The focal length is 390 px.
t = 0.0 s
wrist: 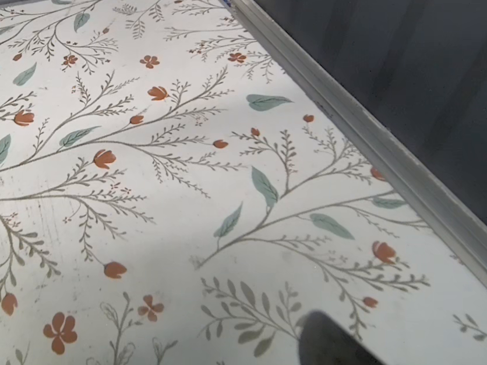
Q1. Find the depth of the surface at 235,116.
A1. approx. 30.1cm

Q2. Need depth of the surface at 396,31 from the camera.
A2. approx. 34.3cm

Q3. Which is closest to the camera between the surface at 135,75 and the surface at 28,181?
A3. the surface at 28,181

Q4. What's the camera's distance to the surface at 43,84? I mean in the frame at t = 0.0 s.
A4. approx. 28.5cm

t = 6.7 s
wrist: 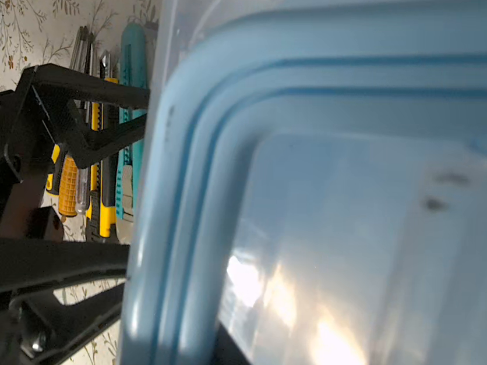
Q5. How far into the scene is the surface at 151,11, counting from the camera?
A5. approx. 27.4cm

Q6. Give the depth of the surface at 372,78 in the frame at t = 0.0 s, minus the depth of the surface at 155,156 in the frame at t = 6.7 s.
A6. 31.2cm

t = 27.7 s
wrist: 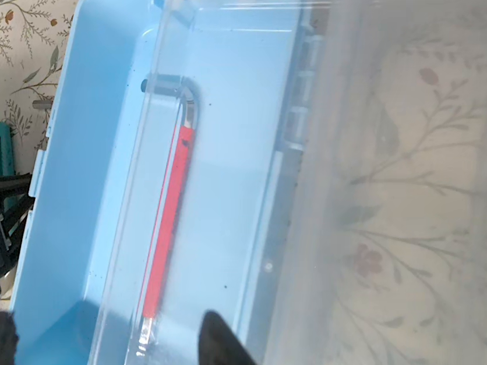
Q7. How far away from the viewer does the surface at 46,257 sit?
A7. approx. 26.9cm

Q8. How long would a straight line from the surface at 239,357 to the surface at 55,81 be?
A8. approx. 33.1cm

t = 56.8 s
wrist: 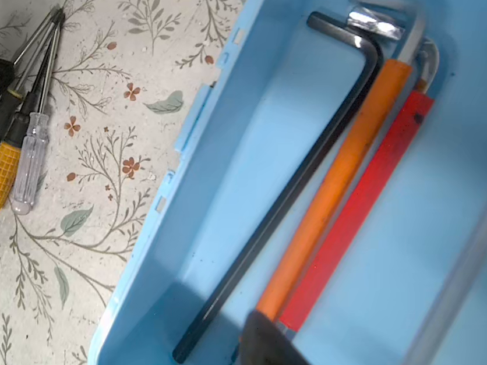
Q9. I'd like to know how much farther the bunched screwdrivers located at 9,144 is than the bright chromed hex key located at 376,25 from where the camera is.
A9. approx. 3.7cm

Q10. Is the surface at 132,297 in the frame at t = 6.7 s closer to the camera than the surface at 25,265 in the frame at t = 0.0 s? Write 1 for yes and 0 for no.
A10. 1

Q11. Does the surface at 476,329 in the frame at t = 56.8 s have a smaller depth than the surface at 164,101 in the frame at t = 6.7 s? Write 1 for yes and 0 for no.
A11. 0

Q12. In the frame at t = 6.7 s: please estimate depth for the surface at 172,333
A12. approx. 7.4cm

